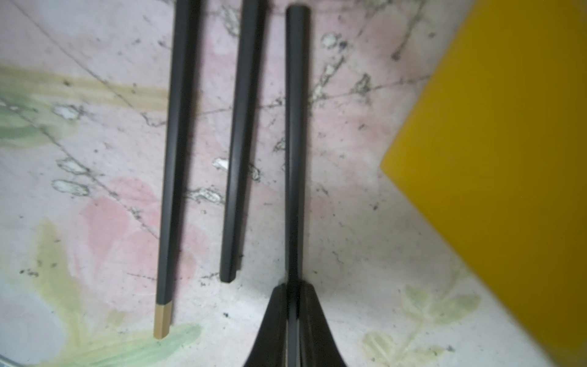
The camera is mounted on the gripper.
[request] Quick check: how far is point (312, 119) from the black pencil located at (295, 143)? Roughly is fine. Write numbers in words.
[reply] One centimetre
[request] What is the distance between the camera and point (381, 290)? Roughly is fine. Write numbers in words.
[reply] Nine centimetres
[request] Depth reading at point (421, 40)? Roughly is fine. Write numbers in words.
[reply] Six centimetres
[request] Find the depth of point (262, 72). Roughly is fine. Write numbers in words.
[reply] Seven centimetres
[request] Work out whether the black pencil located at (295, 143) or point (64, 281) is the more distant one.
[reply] Point (64, 281)
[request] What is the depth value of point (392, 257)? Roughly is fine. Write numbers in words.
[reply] Nine centimetres
